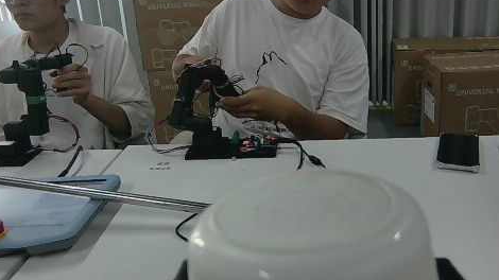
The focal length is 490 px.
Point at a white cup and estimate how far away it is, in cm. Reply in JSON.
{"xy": [307, 263], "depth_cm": 9.9}
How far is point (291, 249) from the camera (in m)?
0.104
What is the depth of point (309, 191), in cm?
12.8
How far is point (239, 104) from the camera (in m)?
1.259
